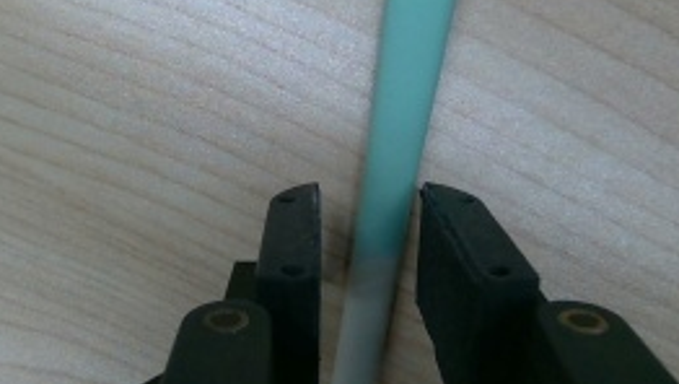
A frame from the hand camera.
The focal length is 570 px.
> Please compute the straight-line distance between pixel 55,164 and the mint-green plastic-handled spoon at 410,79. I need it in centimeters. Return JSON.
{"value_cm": 7.5}
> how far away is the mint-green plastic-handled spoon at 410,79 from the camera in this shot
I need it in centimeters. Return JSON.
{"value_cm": 11.0}
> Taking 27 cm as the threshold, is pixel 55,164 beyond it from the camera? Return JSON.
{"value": false}
